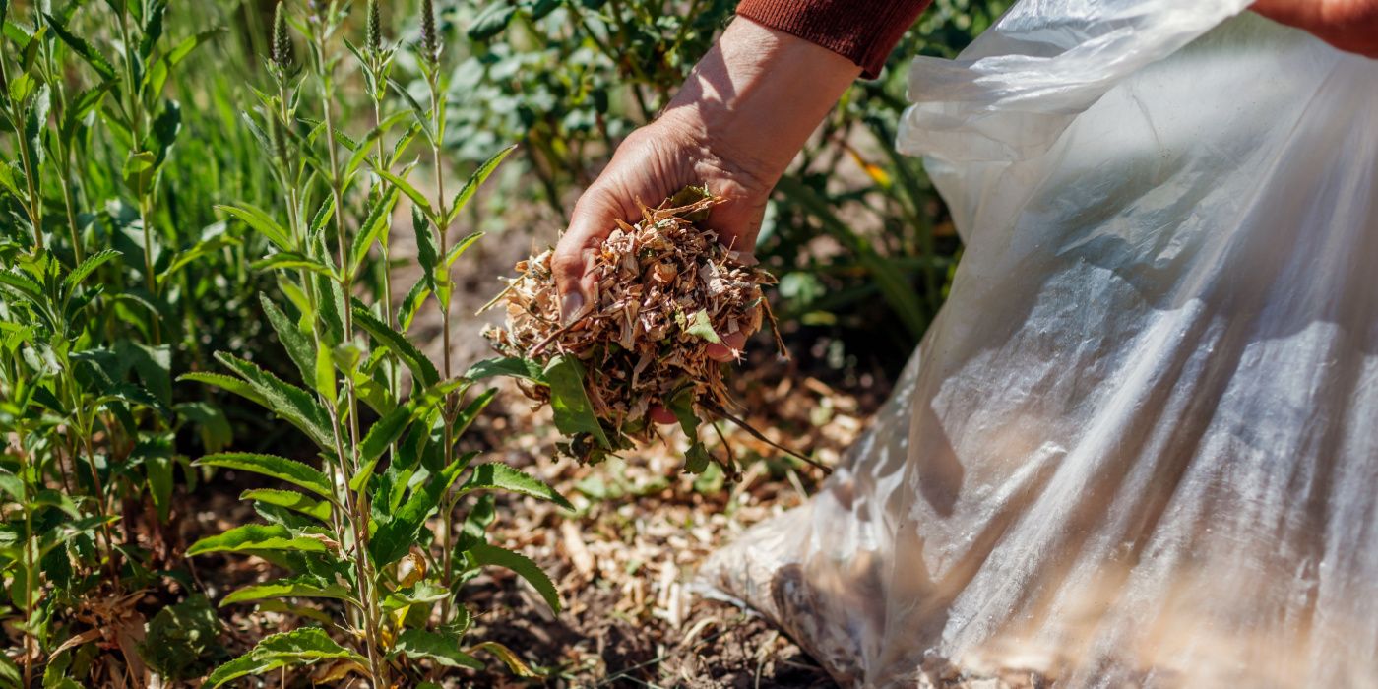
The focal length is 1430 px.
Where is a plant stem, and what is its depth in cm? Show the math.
Position in the image: (447, 326)
Opposite edges: (434, 65), (447, 619)
Size in the image = √((447 - 434)² + (619 - 65)²) = 554 px
True size ≈ 28.3 cm
Distance from the camera = focal length × true size / size in the image = 1430 × 28.3 / 554 = 73.0 cm
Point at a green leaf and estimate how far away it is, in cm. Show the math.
Position in the image: (255, 540)
Opposite edges: (186, 548), (324, 543)
Size in the image = √((324 - 186)² + (548 - 543)²) = 138 px
True size ≈ 6.5 cm
Distance from the camera = focal length × true size / size in the image = 1430 × 6.5 / 138 = 67.4 cm
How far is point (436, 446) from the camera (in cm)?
71.4
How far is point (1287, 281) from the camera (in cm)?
70.2
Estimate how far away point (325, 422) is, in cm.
67.0
